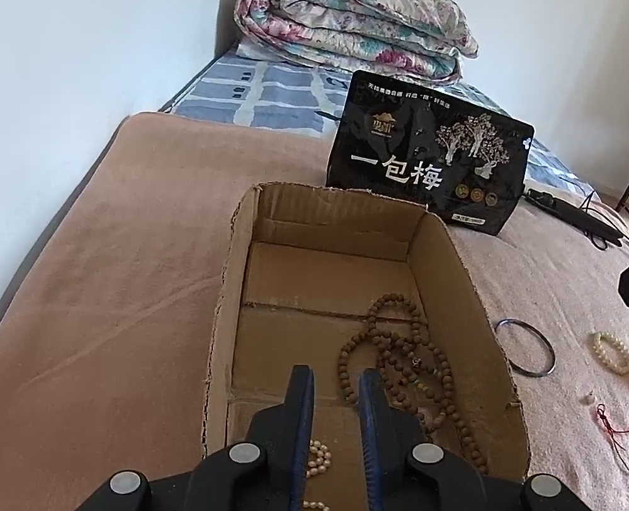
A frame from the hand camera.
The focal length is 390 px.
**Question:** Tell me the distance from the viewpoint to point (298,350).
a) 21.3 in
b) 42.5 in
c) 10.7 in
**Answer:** c)

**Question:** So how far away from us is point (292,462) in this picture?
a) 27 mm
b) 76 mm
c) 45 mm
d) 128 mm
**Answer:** b)

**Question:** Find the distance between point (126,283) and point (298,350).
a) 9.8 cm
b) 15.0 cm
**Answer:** b)

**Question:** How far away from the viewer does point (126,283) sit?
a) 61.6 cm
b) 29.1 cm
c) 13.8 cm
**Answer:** b)

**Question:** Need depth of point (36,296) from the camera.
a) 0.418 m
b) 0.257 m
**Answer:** b)

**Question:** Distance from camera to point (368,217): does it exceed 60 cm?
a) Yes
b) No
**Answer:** b)

